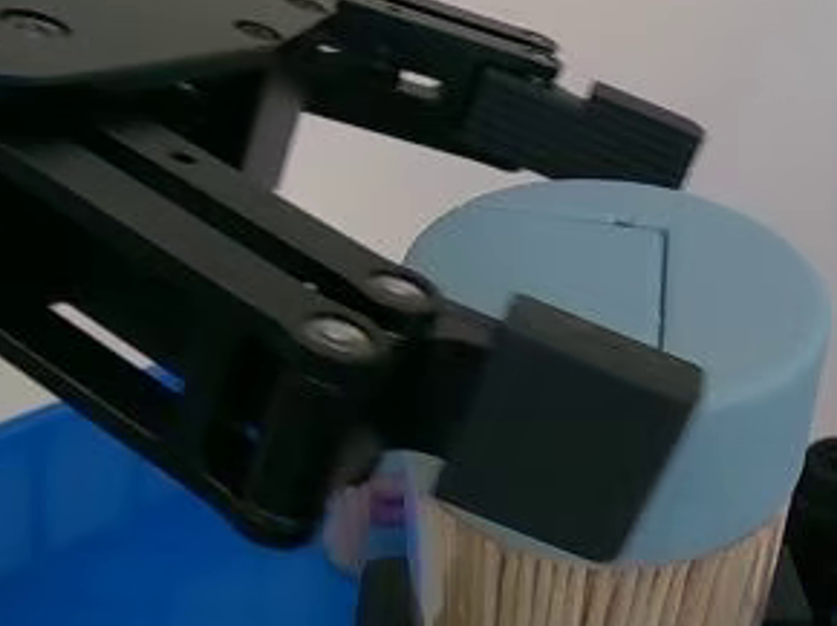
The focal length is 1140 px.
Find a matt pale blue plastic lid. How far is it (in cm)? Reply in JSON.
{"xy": [679, 272], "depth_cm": 12.0}
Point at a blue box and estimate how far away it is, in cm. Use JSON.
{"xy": [82, 618], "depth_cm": 44.1}
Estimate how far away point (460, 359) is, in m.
0.09
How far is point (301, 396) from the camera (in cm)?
8.4
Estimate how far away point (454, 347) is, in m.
0.09
